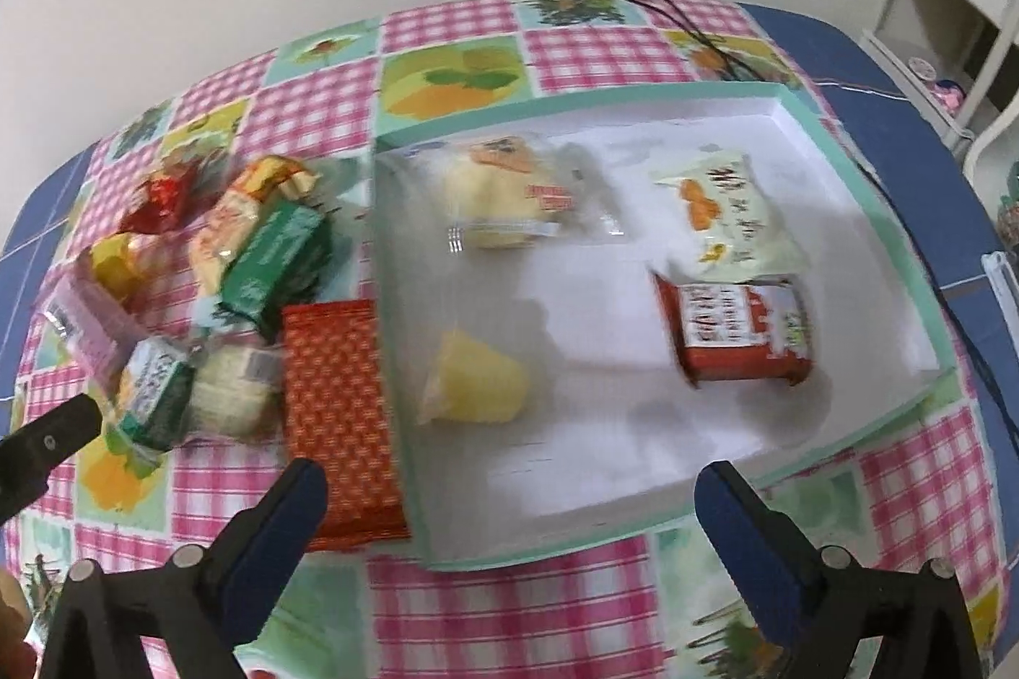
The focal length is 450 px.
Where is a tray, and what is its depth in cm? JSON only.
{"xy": [608, 328], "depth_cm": 21.0}
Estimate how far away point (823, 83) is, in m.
0.294
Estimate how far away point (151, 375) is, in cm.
19.3
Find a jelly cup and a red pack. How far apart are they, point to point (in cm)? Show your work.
Jelly cup: pixel (478, 379), depth ≈ 17.3 cm
Red pack: pixel (738, 335), depth ≈ 17.7 cm
Difference in the image plane ≈ 11.4 cm
Depth difference = 17.7 - 17.3 = 0.4 cm
Distance = sqrt(difference in the image plane^2 + depth difference^2) = sqrt(11.4^2 + 0.4^2) = 11.4 cm
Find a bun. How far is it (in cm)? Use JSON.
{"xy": [500, 206], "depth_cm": 19.6}
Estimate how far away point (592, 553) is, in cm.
17.1
